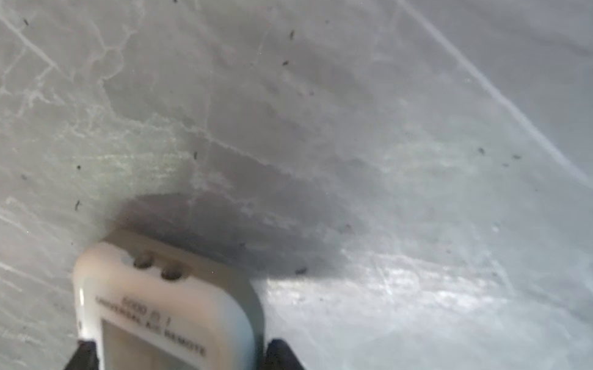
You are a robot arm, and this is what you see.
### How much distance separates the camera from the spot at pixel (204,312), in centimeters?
Seen from the camera, the spot at pixel (204,312) lies at a depth of 8.8 cm.

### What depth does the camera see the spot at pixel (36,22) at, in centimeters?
Seen from the camera, the spot at pixel (36,22) lies at a depth of 8.9 cm.

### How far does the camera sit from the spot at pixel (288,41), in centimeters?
The z-distance from the camera to the spot at pixel (288,41) is 9.5 cm.

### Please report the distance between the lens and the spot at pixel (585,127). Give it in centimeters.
Seen from the camera, the spot at pixel (585,127) lies at a depth of 10.5 cm.

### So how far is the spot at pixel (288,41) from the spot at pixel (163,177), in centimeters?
The distance separating the spot at pixel (288,41) and the spot at pixel (163,177) is roughly 4.6 cm.

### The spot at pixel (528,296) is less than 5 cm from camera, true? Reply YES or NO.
NO

